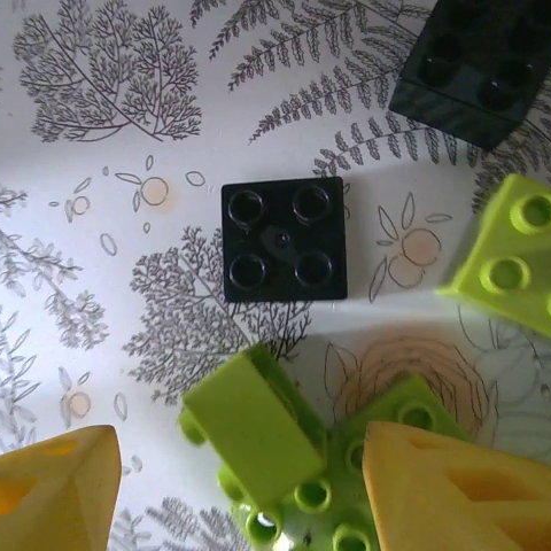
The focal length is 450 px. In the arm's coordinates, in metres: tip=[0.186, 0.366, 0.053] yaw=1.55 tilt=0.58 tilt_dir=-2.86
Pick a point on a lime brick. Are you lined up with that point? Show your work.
Lime brick: pixel (262, 431)
Where the gripper would land: (247, 438)
Gap right in the image: about 0.003 m
Gap up in the image: about 0.002 m
Image right, in the arm's axes = (cos(yaw), sin(yaw)) = (cos(1.55), sin(1.55)) = (0.021, 1.000)
Image up, in the arm's axes = (-sin(yaw), cos(yaw)) = (-1.000, 0.021)
Move = gap right * image right + gap up * image up = 0.003 * (0.021, 1.000) + 0.002 * (-1.000, 0.021) = (-0.002, 0.003) m
Target = tip + move = (0.186, 0.366) + (-0.002, 0.003) = (0.184, 0.369) m
Length of the move = sqrt((-0.002)^2 + 0.003^2) = 0.004 m
Lined up (within 0.02 m)? 0.004 < 0.02, so yes
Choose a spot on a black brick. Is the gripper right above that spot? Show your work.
Black brick: pixel (282, 239)
Where the gripper would land: (247, 438)
Gap right in the image: about 0.008 m
Gap up in the image: about 0.047 m
Image right, in the arm's axes = (cos(yaw), sin(yaw)) = (cos(1.55), sin(1.55)) = (0.021, 1.000)
Image up, in the arm's axes = (-sin(yaw), cos(yaw)) = (-1.000, 0.021)
Move = gap right * image right + gap up * image up = 0.008 * (0.021, 1.000) + 0.047 * (-1.000, 0.021) = (-0.047, 0.009) m
Target = tip + move = (0.186, 0.366) + (-0.047, 0.009) = (0.139, 0.375) m
Length of the move = sqrt((-0.047)^2 + 0.009^2) = 0.048 m
Lined up (within 0.02 m)? 0.048 >= 0.02, so no
